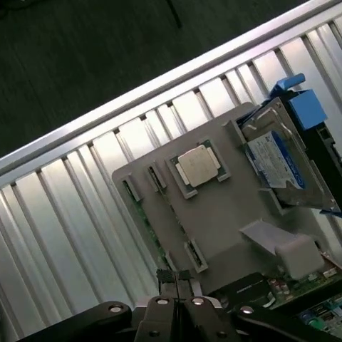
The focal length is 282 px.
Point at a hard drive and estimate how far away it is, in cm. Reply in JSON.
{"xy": [281, 161], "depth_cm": 26.4}
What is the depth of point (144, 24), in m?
1.261
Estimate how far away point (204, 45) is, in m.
1.244
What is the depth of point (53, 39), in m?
1.273
